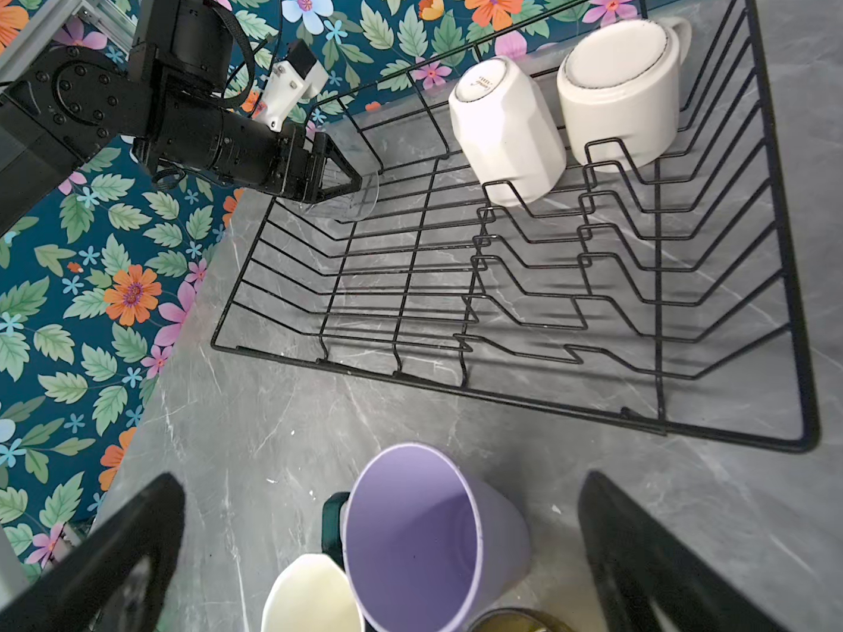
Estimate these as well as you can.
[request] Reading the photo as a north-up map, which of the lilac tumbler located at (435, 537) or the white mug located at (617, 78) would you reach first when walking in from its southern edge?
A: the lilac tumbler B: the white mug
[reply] A: the lilac tumbler
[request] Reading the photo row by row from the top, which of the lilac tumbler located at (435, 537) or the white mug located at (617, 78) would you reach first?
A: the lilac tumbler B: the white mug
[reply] B: the white mug
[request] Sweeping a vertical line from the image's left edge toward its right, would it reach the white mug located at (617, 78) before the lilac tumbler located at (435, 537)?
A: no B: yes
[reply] A: no
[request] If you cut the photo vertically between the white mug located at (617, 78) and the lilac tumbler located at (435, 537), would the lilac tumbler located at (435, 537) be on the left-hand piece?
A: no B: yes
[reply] B: yes
